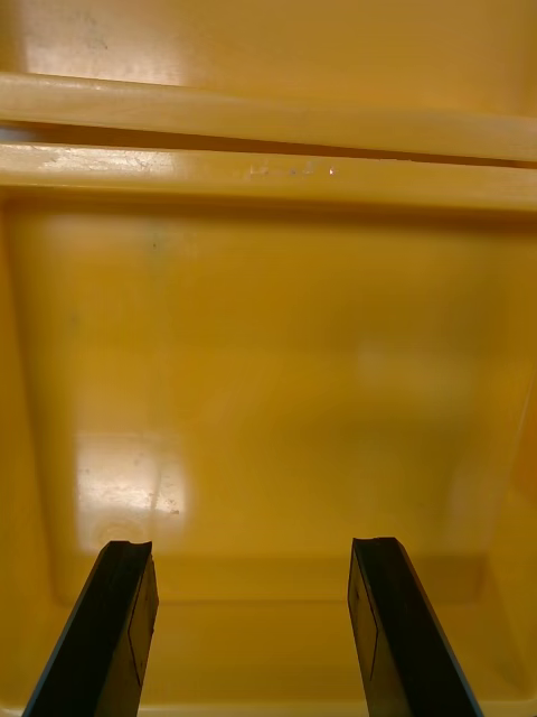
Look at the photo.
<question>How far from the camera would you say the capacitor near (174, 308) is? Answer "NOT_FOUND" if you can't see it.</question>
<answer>NOT_FOUND</answer>
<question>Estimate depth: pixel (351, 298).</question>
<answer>24.2 centimetres.</answer>
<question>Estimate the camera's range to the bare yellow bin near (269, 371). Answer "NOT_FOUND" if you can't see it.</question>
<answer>25.4 centimetres.</answer>
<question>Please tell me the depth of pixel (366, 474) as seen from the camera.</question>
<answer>27.9 centimetres.</answer>
